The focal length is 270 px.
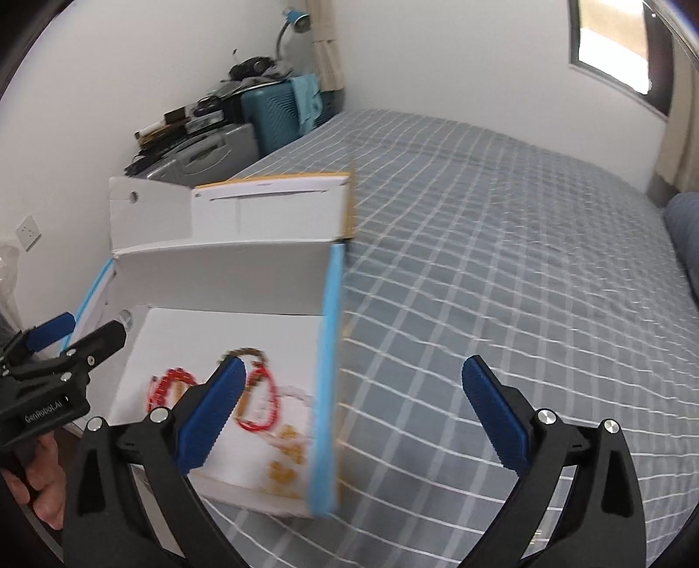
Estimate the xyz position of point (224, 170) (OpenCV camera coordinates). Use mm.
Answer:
(-434, -375, 750)

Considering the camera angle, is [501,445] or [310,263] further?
[310,263]

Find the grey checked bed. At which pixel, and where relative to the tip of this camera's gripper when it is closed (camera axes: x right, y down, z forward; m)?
[503, 262], offset (0.250, -0.074, 0.285)

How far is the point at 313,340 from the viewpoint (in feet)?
1.035

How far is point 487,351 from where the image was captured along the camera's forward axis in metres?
0.295

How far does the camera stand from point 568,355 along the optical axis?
27.3cm

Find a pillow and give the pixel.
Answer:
[686,236]

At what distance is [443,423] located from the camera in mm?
238

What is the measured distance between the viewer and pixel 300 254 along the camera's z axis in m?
0.266

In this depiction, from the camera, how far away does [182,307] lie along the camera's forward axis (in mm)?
343

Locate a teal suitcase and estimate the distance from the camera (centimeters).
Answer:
[271,118], 81.1 centimeters

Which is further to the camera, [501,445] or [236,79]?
[236,79]

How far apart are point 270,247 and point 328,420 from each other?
17.8cm

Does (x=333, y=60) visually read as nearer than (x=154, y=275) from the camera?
No

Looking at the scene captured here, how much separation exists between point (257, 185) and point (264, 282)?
259 millimetres

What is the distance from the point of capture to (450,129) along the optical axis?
84.0 cm

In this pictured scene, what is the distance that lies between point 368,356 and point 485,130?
0.989m

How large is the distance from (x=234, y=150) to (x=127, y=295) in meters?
0.657

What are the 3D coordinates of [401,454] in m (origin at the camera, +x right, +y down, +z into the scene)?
(0.043, 0.164, 0.220)

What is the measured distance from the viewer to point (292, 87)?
0.814 m
